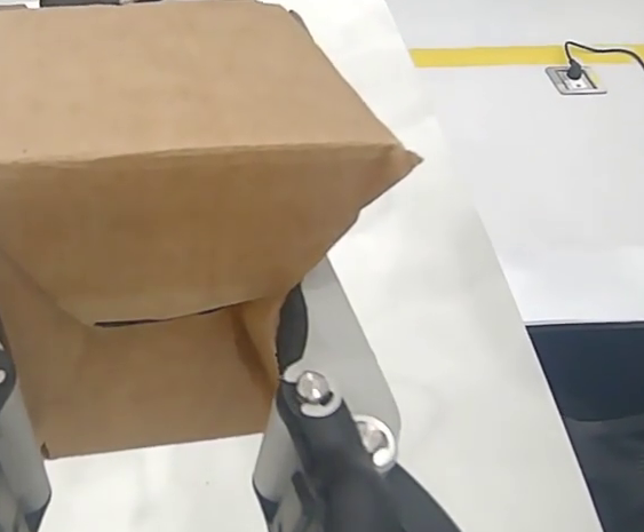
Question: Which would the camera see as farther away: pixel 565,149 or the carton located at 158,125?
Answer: The farther one is pixel 565,149.

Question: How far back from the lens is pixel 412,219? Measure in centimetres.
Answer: It's about 44.4 centimetres away.

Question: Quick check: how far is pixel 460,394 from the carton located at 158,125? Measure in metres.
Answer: Just about 0.304 metres.

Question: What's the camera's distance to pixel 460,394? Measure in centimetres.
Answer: It's roughly 35.4 centimetres from the lens.

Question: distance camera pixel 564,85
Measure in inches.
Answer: It's about 65.9 inches away.

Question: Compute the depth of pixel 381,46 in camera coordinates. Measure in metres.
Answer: Looks like 0.610 metres.

